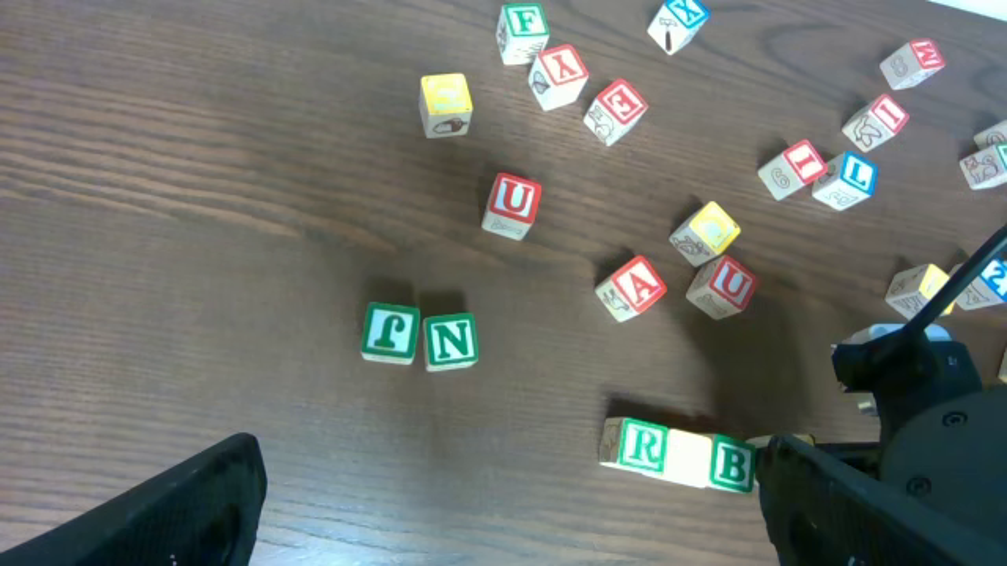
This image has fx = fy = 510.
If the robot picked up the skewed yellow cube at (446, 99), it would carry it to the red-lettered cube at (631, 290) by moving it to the right in the frame.
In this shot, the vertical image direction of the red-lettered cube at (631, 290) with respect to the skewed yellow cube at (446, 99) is down.
